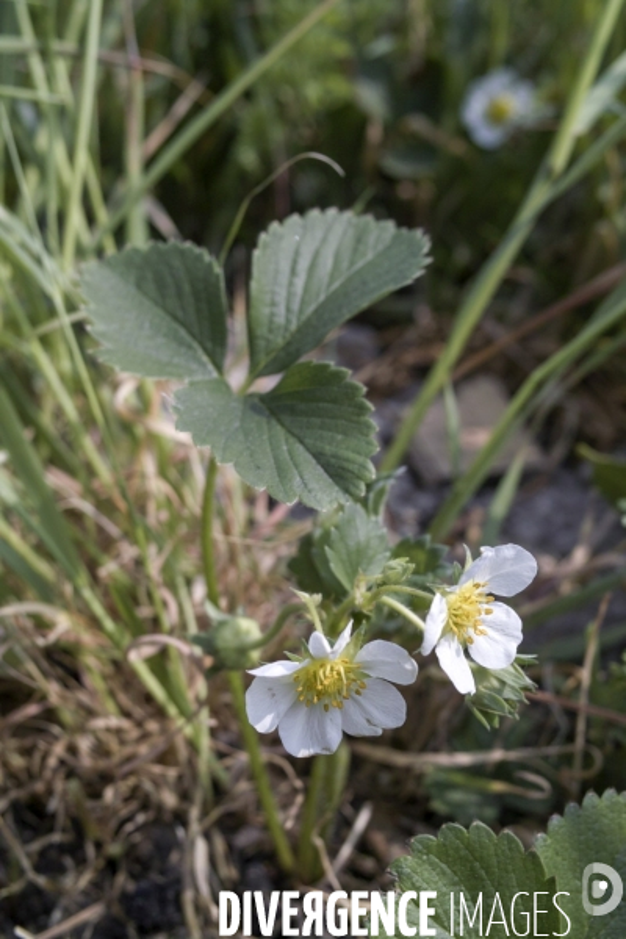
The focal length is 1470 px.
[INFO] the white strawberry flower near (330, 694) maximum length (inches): 0.9
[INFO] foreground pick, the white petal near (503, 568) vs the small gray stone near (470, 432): white petal
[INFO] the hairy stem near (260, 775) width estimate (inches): 0.1
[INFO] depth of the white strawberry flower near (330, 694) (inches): 7.4
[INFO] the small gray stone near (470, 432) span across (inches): 1.0
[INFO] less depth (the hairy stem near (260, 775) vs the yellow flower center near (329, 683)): yellow flower center
